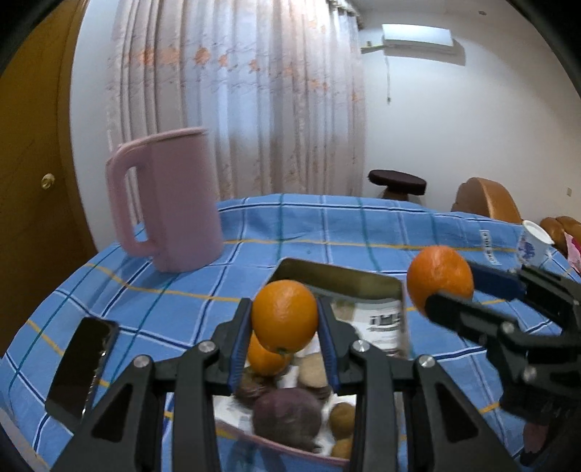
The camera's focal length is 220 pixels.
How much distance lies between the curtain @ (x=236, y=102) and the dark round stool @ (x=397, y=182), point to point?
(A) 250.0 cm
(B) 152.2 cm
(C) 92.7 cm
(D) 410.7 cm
B
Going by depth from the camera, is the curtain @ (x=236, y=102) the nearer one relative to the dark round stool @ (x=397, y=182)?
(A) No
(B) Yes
B
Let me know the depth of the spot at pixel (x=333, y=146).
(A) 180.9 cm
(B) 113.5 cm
A
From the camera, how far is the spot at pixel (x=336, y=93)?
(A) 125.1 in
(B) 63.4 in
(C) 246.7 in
B
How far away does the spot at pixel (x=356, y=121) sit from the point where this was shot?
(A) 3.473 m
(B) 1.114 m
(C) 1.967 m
C
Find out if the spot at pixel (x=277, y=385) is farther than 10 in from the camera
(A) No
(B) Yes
A
